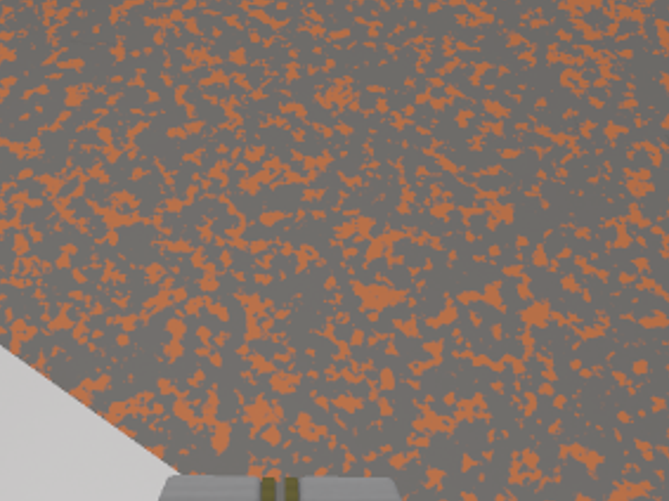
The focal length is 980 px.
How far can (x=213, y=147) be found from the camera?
0.217 m

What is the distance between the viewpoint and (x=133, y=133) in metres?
0.216

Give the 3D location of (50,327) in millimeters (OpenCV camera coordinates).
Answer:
(-56, 15, 188)

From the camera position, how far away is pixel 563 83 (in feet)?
0.777

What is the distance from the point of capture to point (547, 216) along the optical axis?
0.216 m

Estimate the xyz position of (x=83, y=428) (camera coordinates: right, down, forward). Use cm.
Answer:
(-4.7, 3.3, 17.7)

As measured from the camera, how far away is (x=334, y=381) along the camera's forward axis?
0.189 metres

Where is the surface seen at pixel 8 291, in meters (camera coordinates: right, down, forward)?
(-0.066, 0.008, 0.192)

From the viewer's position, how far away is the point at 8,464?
0.171 meters

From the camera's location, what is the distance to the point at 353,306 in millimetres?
198

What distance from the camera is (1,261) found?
195 mm

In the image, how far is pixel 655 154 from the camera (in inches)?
8.97
